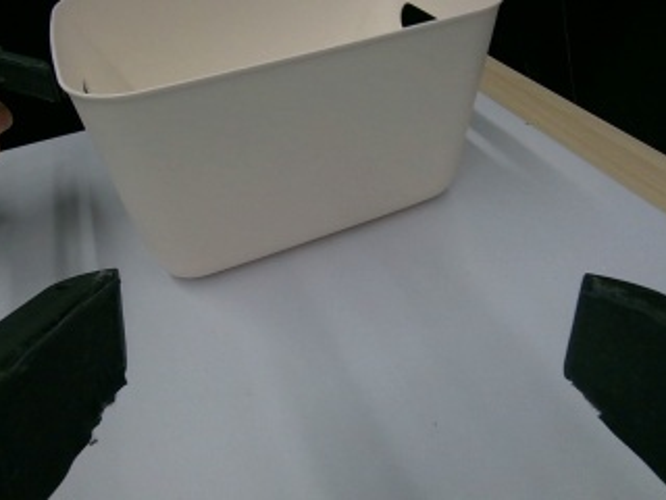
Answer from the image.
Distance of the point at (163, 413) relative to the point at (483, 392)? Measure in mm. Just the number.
181
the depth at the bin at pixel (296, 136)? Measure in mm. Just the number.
259
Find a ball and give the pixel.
No ball in this image.
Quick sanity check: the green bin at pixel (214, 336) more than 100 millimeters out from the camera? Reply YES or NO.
Can't see any green bin.
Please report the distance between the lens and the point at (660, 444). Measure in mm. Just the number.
69
